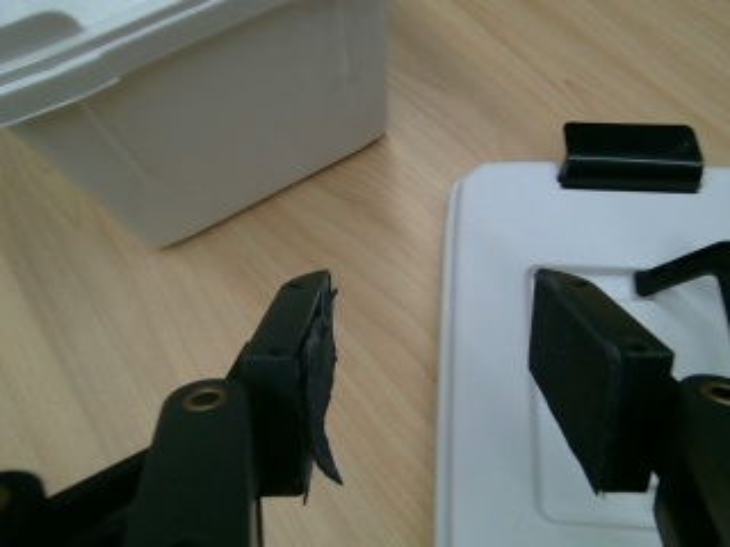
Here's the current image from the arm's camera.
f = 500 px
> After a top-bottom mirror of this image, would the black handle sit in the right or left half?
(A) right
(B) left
(A)
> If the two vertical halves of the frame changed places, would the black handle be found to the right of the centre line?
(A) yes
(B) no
(B)
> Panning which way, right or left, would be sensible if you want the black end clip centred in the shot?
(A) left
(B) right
(B)
